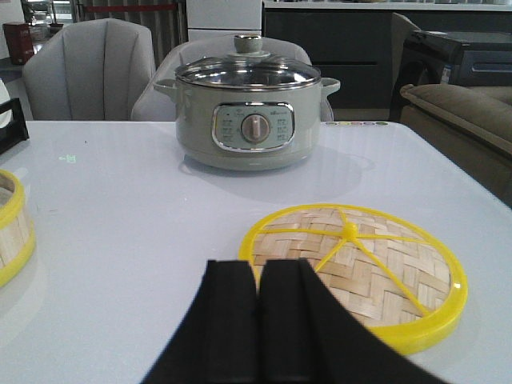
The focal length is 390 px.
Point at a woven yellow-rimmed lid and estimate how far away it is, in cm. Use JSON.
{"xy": [390, 272], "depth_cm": 35.8}
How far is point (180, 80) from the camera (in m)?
0.597
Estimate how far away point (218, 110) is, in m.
0.561
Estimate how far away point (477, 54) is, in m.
1.676
